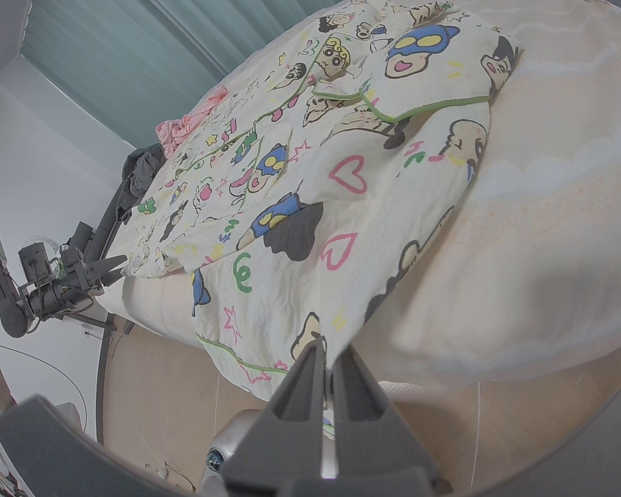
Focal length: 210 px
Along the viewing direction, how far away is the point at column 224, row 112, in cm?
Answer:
37.6 cm, roughly.
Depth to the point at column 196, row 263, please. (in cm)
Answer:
Close to 13.6 cm.
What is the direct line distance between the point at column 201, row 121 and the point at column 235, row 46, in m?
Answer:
Looks like 1.150 m.
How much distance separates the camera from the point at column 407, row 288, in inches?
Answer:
Close to 3.1 in.
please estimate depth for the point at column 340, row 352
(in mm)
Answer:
The point at column 340, row 352 sits about 71 mm away.
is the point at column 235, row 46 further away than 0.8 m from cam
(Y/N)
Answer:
Y
